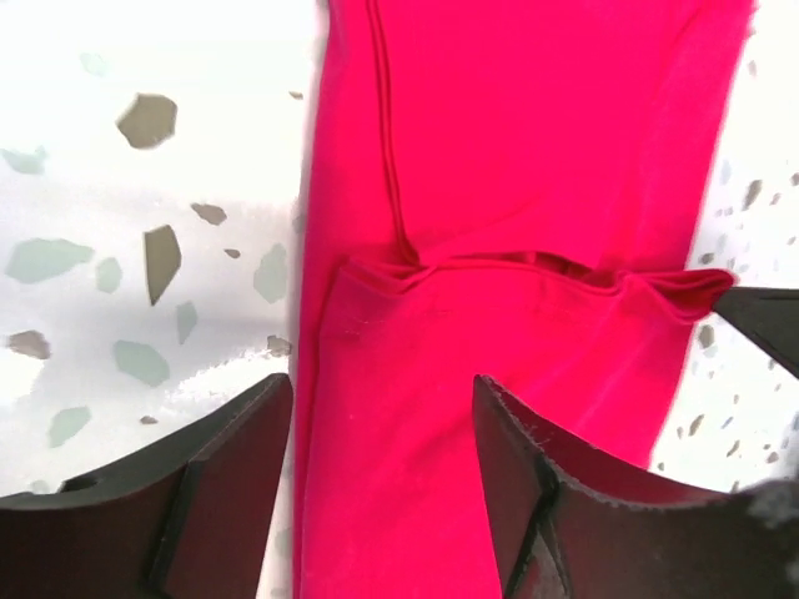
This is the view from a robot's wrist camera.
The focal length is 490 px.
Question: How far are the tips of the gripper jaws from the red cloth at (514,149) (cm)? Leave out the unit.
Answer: 12.7

